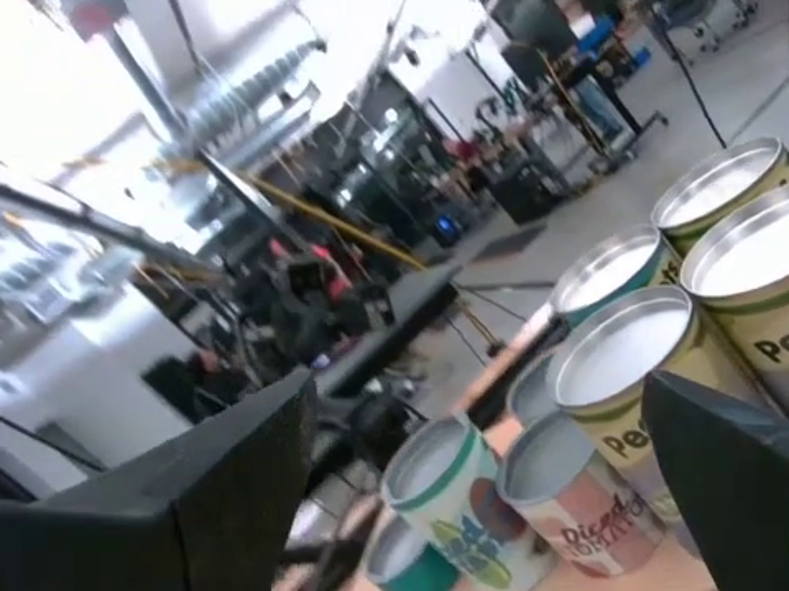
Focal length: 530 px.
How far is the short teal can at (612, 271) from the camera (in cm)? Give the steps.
True size ≈ 7.1 cm
Edges: (549, 298), (671, 248)
Size in the image = √((671 - 549)² + (298 - 248)²) = 132 px
Depth = focal length · true size / size in the image = 530 · 7.1 / 132 = 28.5 cm
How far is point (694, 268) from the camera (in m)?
0.222
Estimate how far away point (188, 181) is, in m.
4.909
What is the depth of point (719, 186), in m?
0.264
